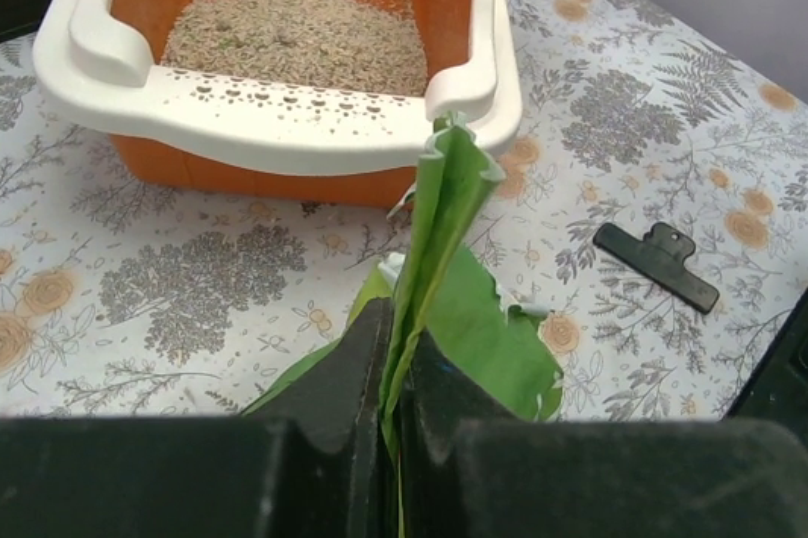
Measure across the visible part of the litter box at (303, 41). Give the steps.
True size ~ 28.7 cm
Endpoints: (35, 41), (511, 41)
Size in the image = 511 - 35 = 476 px
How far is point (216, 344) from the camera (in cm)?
36.4
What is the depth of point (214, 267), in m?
0.39
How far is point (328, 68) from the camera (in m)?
0.48
